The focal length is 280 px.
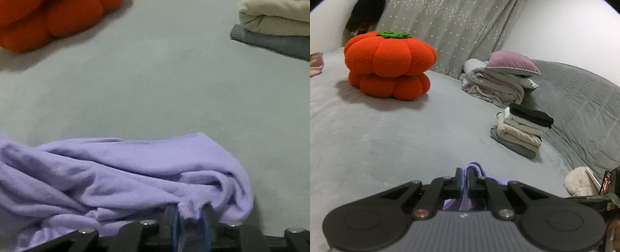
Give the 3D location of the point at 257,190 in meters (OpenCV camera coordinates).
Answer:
(0.081, 0.051, 0.208)

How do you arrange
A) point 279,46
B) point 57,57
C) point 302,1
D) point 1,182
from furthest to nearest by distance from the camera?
1. point 57,57
2. point 279,46
3. point 302,1
4. point 1,182

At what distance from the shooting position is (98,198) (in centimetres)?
16.9

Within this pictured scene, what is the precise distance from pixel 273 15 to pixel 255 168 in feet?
0.763

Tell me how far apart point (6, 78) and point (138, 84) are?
0.315m

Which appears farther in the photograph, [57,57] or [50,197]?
[57,57]

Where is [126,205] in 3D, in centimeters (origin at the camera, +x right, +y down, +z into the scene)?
(-1.7, 4.6, 16.1)

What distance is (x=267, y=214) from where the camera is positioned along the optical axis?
19.1 cm

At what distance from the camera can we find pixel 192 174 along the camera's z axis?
17.5 cm

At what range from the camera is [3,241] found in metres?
0.224

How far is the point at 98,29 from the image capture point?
1.860 feet

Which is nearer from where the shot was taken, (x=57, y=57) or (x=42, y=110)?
(x=42, y=110)

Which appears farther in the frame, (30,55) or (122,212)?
(30,55)

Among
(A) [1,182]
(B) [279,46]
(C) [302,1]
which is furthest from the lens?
(B) [279,46]

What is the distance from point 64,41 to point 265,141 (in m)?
0.486

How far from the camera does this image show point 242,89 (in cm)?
30.9

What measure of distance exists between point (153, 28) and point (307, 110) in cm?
33.4

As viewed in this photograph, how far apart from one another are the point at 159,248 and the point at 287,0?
13.40 inches

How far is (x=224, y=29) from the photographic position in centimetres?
44.0

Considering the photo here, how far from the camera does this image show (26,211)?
0.541 ft

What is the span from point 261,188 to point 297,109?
10.9cm

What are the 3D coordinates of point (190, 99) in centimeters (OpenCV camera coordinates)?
(4.0, -3.0, 31.5)

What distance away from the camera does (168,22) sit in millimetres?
507
